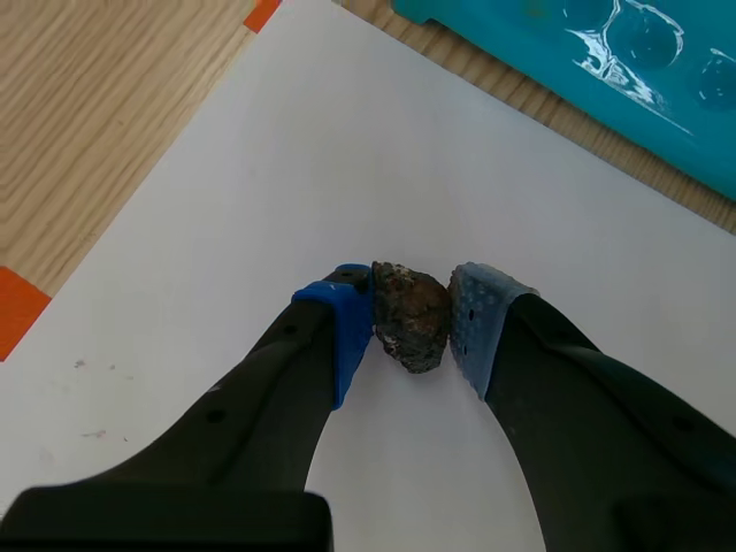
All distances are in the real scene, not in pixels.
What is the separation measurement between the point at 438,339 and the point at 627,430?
6.0cm

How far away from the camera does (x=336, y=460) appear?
0.116 m

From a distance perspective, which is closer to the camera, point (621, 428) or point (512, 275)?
point (621, 428)

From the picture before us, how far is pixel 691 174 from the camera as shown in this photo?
0.126 metres

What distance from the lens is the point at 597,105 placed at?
12.5cm

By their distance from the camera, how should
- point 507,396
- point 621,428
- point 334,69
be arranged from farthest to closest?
point 334,69
point 507,396
point 621,428

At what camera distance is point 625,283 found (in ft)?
0.413

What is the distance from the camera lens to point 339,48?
0.442ft

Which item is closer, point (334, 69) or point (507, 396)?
point (507, 396)

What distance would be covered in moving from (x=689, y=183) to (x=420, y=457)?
111 mm

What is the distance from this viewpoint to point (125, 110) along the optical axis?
0.130m

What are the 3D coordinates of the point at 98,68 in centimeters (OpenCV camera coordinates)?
(-8.1, -6.4, 13.2)

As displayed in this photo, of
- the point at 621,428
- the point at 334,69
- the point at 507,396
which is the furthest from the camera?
the point at 334,69

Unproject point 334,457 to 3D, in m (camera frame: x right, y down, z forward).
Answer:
(-0.010, 0.044, 0.116)

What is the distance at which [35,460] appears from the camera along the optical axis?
113 mm

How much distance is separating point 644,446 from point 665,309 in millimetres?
70

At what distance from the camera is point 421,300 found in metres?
0.125

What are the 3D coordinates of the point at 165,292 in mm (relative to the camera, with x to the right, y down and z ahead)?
(-55, 2, 121)

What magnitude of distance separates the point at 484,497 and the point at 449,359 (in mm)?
36

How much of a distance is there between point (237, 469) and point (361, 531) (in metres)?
0.060

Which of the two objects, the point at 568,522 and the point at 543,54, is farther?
the point at 543,54

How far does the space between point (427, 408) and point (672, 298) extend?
0.248ft

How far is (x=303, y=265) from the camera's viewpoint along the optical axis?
12.3cm
